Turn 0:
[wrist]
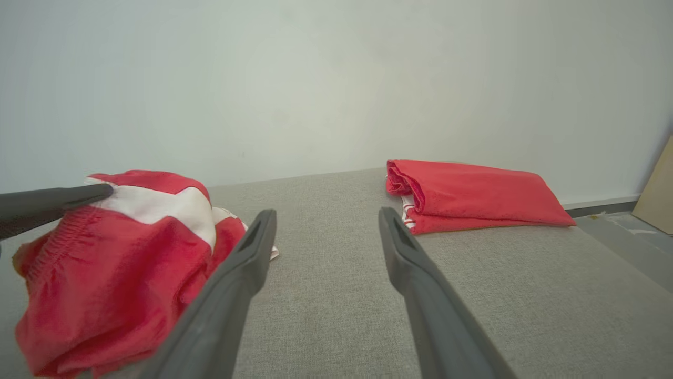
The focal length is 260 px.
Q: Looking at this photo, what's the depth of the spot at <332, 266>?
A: roughly 24.6 cm
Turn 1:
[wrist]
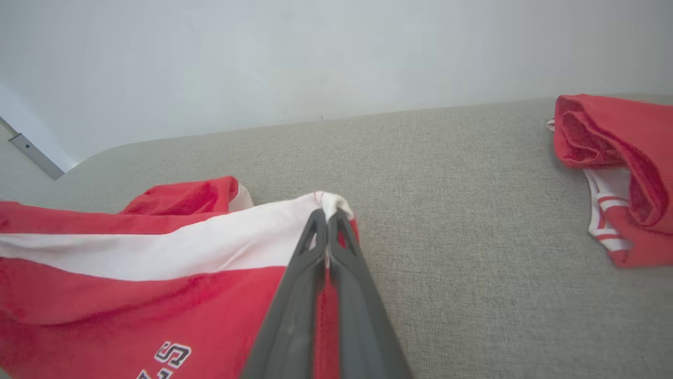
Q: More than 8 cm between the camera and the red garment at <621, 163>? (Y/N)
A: Y
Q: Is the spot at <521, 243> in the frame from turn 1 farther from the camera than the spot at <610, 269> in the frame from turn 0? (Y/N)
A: N
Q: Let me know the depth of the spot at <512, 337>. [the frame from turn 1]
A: roughly 12.7 cm
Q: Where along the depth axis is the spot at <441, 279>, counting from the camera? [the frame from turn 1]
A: roughly 14.9 cm
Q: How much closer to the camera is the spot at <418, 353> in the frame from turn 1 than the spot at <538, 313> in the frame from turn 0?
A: 7.6 cm
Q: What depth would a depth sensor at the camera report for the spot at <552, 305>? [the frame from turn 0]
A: roughly 20.9 cm
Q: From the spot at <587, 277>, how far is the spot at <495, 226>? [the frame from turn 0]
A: roughly 8.9 cm
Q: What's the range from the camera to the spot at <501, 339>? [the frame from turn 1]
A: roughly 12.7 cm
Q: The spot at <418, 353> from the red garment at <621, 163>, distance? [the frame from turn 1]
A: roughly 17.9 cm
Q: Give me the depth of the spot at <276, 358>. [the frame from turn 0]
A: roughly 18.1 cm
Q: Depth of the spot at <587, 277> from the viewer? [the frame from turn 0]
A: roughly 23.0 cm
